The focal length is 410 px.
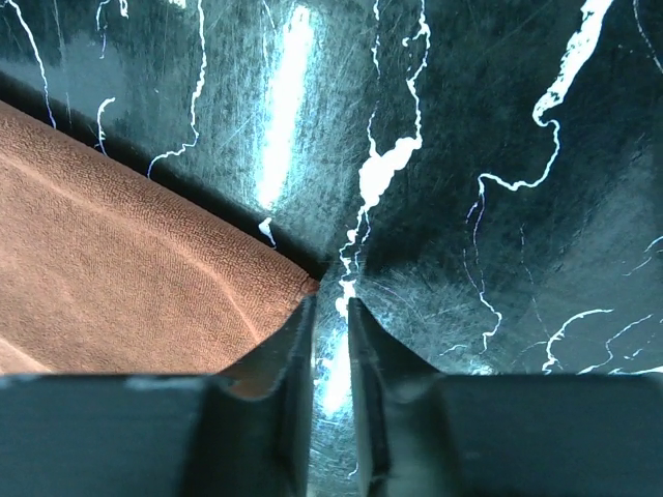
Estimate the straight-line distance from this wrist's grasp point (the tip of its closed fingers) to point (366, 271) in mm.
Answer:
19

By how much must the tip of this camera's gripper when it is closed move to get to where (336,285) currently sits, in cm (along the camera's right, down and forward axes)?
(0.2, -0.6, 1.3)

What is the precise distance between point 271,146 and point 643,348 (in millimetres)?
142

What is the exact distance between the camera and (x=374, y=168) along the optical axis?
132mm

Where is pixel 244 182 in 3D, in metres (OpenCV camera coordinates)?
(-0.034, -0.026, 0.151)

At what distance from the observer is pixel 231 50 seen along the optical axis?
0.127m

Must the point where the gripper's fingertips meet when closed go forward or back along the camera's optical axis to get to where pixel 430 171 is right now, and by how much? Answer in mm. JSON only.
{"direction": "back", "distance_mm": 23}

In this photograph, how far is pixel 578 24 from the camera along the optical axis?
9.6cm

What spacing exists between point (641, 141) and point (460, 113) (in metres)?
0.047

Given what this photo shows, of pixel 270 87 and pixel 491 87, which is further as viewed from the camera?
pixel 270 87

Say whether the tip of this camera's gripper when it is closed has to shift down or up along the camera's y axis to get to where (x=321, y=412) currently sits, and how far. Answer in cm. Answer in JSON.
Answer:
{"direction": "down", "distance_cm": 6.4}

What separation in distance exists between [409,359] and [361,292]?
7.4 centimetres

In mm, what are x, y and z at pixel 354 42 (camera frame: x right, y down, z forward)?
(5, -60, 114)

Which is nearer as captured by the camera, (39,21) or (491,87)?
(491,87)

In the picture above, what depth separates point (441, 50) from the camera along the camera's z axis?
0.108 metres

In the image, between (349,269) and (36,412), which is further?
(349,269)

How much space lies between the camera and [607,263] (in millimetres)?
123

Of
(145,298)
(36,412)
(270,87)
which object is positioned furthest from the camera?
(145,298)

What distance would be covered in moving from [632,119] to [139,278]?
0.642 ft

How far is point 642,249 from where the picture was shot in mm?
118

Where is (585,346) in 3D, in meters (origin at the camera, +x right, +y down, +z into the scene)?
(0.087, 0.033, 0.140)

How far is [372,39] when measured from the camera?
4.43 inches

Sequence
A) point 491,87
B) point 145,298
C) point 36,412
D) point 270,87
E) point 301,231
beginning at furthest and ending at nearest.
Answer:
point 145,298 → point 301,231 → point 270,87 → point 491,87 → point 36,412

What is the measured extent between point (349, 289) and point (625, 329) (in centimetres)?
9.5

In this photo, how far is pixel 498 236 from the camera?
130mm

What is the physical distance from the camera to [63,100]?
0.523ft

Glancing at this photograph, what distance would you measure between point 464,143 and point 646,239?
0.059m
